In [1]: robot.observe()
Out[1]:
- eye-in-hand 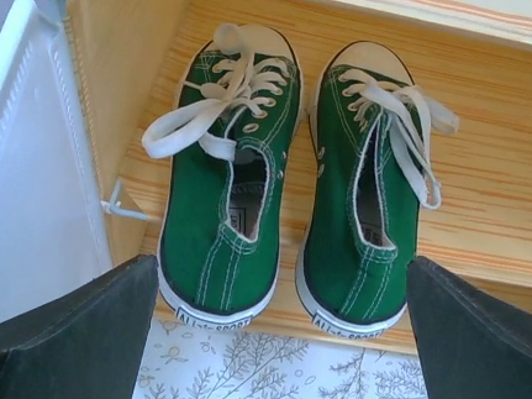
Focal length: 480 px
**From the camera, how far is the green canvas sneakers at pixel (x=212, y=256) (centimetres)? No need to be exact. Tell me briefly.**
Maybe 23 cm.

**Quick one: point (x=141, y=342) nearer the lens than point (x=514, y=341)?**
No

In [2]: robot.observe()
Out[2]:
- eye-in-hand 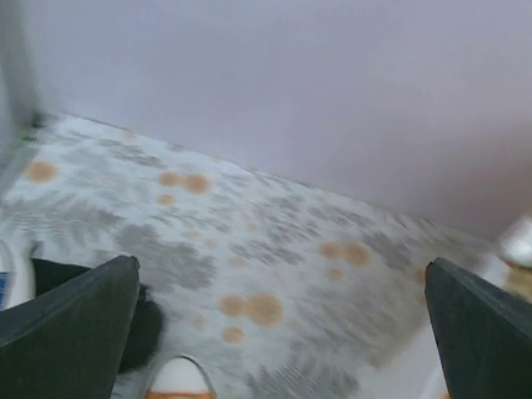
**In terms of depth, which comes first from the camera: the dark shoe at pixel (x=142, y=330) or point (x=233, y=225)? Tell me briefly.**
The dark shoe at pixel (x=142, y=330).

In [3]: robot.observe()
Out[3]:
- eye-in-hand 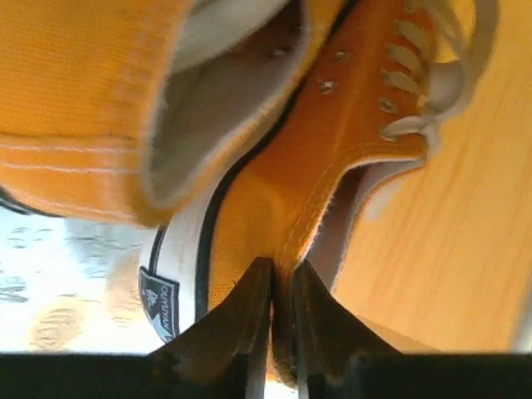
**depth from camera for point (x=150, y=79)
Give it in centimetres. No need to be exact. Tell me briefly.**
9 cm from the camera.

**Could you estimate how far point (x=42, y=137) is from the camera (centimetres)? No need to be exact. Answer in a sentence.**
I'd say 9 cm.

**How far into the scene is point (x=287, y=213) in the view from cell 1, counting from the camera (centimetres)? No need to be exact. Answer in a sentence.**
It's 32 cm away.

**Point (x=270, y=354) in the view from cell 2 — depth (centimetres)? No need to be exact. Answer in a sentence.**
Point (x=270, y=354) in the view from cell 2 sits about 58 cm away.

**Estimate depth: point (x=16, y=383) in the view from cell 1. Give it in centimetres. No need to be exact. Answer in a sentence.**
The camera is 8 cm from point (x=16, y=383) in the view from cell 1.

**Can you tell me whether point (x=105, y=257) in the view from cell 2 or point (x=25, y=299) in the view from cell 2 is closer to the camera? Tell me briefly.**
Going with point (x=25, y=299) in the view from cell 2.

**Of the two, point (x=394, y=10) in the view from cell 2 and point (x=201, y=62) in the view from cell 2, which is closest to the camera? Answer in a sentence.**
It's point (x=394, y=10) in the view from cell 2.

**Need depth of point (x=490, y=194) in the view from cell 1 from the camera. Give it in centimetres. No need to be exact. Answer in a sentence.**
Its depth is about 36 cm.

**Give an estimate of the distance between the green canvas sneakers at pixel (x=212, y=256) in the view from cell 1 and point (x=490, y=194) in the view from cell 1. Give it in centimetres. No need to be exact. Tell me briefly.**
~24 cm

